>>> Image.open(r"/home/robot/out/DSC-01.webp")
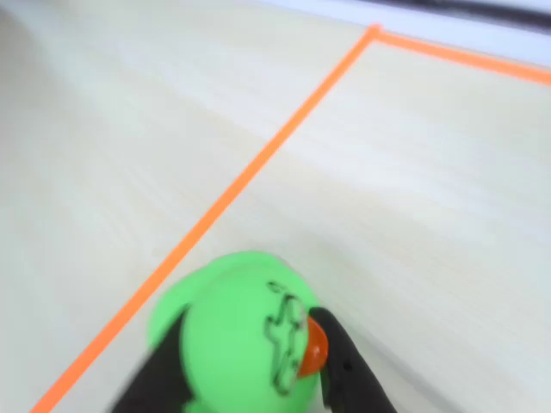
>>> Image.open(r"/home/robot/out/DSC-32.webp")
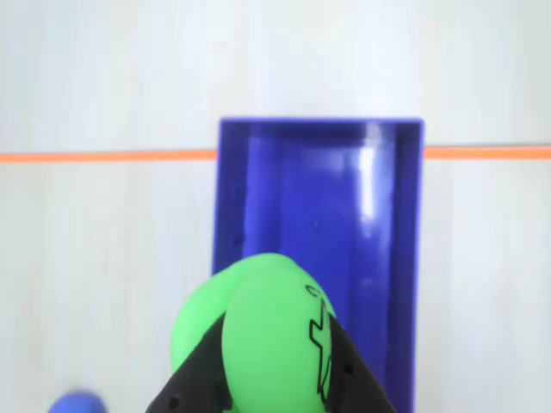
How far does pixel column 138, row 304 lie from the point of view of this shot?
Approx. 10 inches

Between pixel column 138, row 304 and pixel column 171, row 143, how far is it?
Approx. 6 inches

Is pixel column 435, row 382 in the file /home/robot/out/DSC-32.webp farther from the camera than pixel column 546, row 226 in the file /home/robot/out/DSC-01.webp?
Yes

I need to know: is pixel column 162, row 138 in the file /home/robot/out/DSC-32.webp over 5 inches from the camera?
Yes

